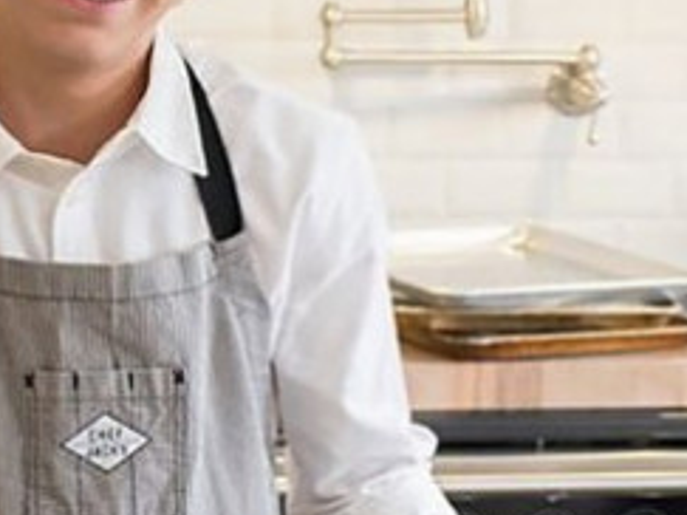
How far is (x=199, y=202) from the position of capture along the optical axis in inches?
73.0

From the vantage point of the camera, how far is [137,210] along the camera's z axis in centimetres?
184

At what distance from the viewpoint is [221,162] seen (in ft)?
6.11

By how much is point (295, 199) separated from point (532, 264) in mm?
1371

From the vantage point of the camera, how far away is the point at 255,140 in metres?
1.88

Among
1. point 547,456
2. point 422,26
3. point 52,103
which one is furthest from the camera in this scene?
point 422,26

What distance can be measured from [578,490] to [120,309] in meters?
1.04

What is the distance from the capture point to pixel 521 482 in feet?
8.87

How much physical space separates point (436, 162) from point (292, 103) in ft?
4.73

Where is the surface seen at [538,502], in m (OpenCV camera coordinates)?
(0.23, 0.29, 2.71)

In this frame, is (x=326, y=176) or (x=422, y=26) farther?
(x=422, y=26)

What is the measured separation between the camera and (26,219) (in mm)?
1820

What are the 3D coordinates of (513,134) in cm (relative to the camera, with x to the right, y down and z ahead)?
(25, -18, 335)

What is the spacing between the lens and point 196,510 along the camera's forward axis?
183 centimetres

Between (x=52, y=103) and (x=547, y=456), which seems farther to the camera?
(x=547, y=456)

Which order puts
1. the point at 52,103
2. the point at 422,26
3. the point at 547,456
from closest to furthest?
the point at 52,103 < the point at 547,456 < the point at 422,26

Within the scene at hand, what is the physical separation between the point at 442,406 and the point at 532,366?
12cm

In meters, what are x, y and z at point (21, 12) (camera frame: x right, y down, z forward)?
(-0.25, -0.19, 1.73)

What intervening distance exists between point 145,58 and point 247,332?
239mm

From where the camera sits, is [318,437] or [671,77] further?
[671,77]

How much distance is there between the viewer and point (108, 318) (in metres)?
1.81

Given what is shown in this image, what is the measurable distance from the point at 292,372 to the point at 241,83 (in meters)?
0.24

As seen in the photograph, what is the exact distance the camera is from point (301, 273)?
1877mm
